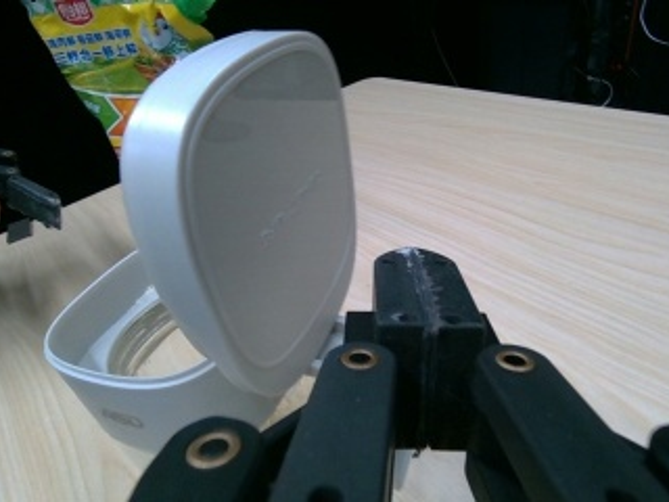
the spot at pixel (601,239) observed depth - 29 cm
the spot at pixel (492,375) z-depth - 7 cm
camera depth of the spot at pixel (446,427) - 8 cm
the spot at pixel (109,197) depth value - 52 cm
